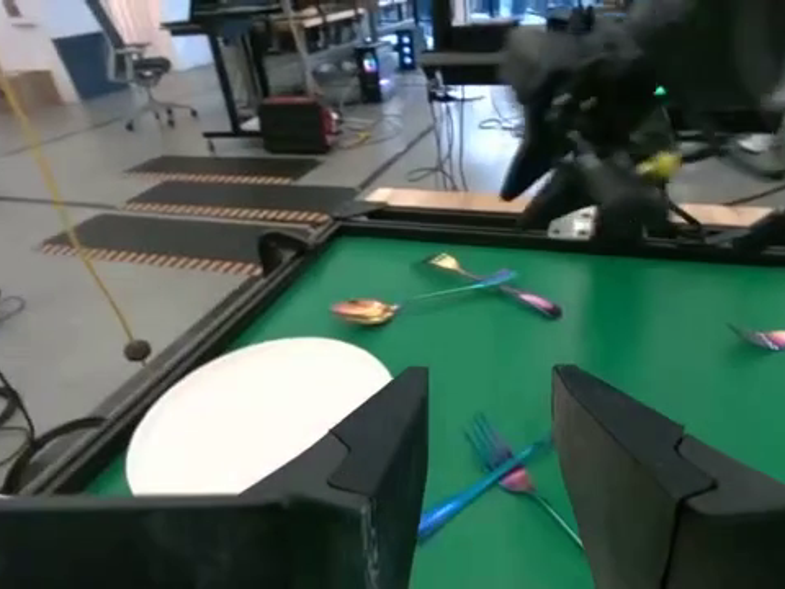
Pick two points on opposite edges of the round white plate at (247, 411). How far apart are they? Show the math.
Physical span ≈ 19.3 cm
Opposite edges: (131, 489), (350, 343)
Span in the image = √((350 − 131)² + (489 − 343)²) = 263 px
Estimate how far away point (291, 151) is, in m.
4.135
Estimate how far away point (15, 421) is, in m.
1.791
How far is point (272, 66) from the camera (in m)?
4.552
